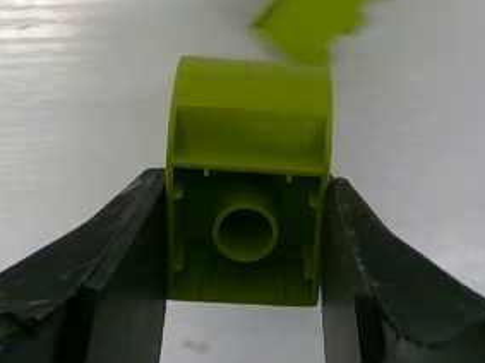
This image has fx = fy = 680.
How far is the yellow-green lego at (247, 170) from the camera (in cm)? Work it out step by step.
Actual span ≈ 5.0 cm
Endpoints: (238, 302), (255, 61)
Apparent span = sqrt((255 - 238)^2 + (302 - 61)^2) = 242 px
Depth = focal length * actual span / apparent span = 680 * 5.0 / 242 = 14.0 cm
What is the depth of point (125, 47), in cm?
22.1
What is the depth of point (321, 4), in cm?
20.1
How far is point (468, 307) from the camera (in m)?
0.07
